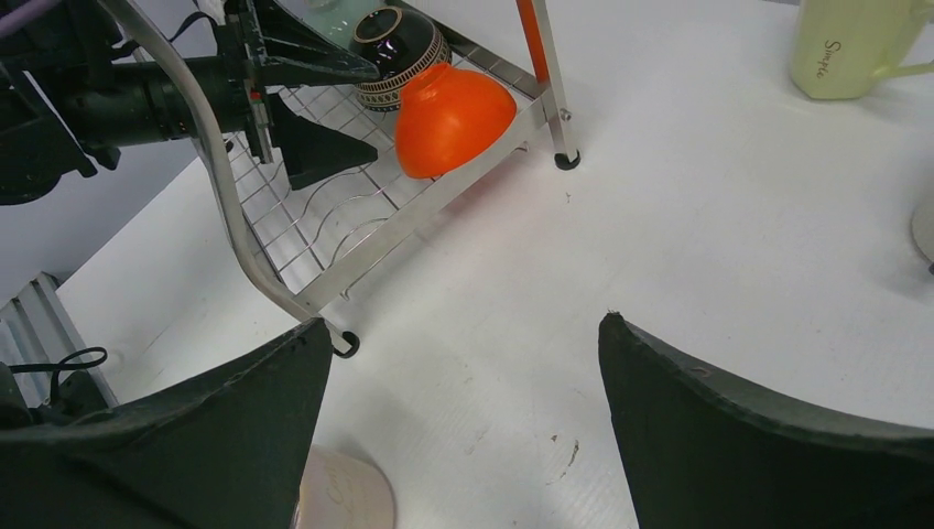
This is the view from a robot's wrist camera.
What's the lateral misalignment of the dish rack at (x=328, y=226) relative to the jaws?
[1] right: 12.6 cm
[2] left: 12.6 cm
[2] left: 12.6 cm

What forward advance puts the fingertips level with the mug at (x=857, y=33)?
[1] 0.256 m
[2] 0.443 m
[1] 0.256 m

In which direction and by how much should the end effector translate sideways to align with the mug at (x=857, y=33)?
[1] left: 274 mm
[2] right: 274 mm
[2] right: 274 mm

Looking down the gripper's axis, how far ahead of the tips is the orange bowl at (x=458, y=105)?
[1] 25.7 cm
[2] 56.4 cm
[1] 25.7 cm

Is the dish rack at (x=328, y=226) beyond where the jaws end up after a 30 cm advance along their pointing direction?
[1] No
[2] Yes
[1] No

